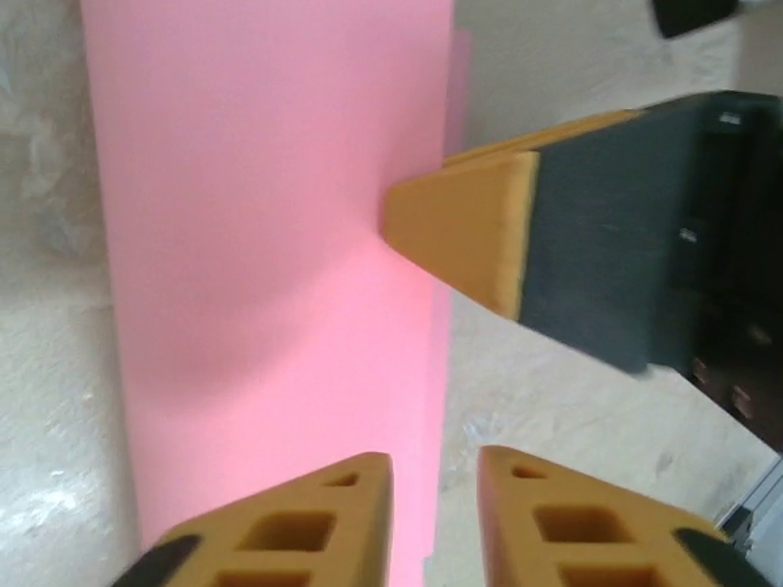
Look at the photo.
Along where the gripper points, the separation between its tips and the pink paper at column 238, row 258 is four centimetres.
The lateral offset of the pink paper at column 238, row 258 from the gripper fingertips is five centimetres left.
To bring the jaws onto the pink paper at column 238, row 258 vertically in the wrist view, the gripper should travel two centimetres up.
